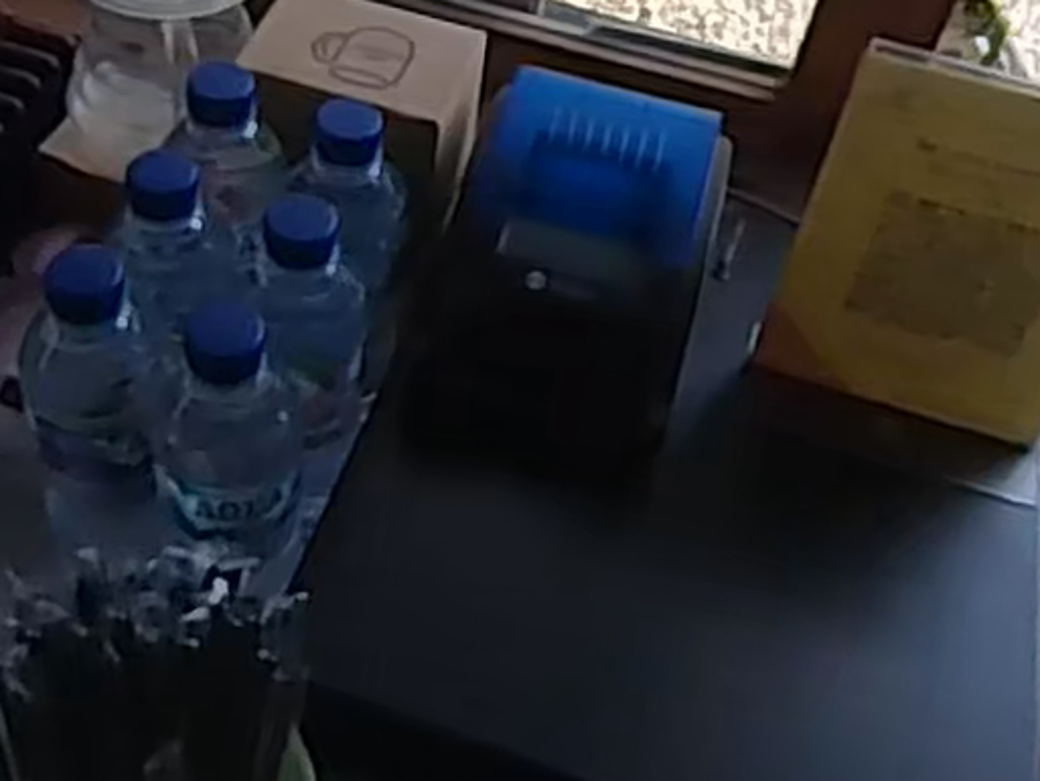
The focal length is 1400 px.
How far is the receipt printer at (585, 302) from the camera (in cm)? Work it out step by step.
Endpoints: (612, 86), (512, 468)
Real size ≈ 19.8 cm
Apparent size = √((612 - 512)² + (468 - 86)²) = 395 px
Depth = focal length × real size / apparent size = 1400 × 19.8 / 395 = 70.2 cm
